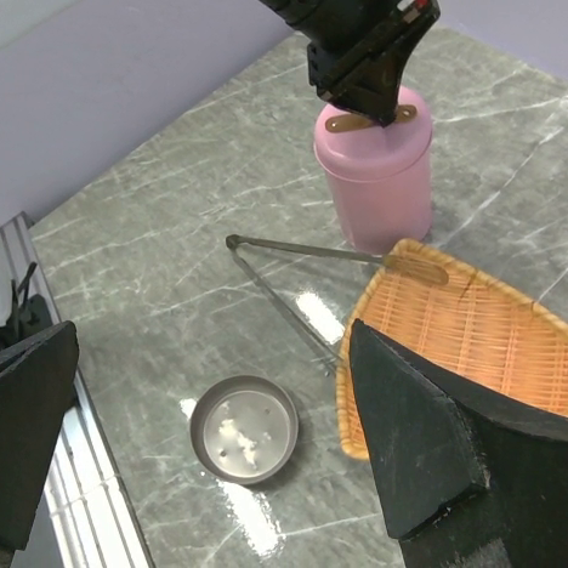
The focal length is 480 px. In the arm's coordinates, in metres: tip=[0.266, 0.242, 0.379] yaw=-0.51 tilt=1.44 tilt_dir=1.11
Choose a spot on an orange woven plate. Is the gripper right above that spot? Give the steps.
Orange woven plate: pixel (473, 325)
Where the gripper would land: (365, 490)
Gap right in the picture ~ 0.125 m
Gap up in the picture ~ 0.141 m
Picture right, in the arm's axes = (cos(yaw), sin(yaw)) = (cos(-0.51), sin(-0.51)) = (0.873, -0.488)
Picture up, in the arm's axes = (-sin(yaw), cos(yaw)) = (0.488, 0.873)
Move = gap right * picture right + gap up * picture up = 0.125 * (0.873, -0.488) + 0.141 * (0.488, 0.873) = (0.178, 0.062) m
New position = tip + move = (0.266, 0.242) + (0.178, 0.062) = (0.444, 0.304) m
Length of the move = sqrt(0.178**2 + 0.062**2) = 0.188 m
Lined up (within 0.02 m)? 0.188 >= 0.02, so no
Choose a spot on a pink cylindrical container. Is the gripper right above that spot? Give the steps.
Pink cylindrical container: pixel (379, 168)
Where the gripper would land: (365, 490)
Gap right in the picture ~ 0.066 m
Gap up in the picture ~ 0.242 m
Picture right, in the arm's axes = (cos(yaw), sin(yaw)) = (cos(-0.51), sin(-0.51)) = (0.873, -0.488)
Picture up, in the arm's axes = (-sin(yaw), cos(yaw)) = (0.488, 0.873)
Move = gap right * picture right + gap up * picture up = 0.066 * (0.873, -0.488) + 0.242 * (0.488, 0.873) = (0.176, 0.179) m
New position = tip + move = (0.266, 0.242) + (0.176, 0.179) = (0.442, 0.421) m
Length of the move = sqrt(0.176**2 + 0.179**2) = 0.251 m
Lined up (within 0.02 m)? 0.251 >= 0.02, so no
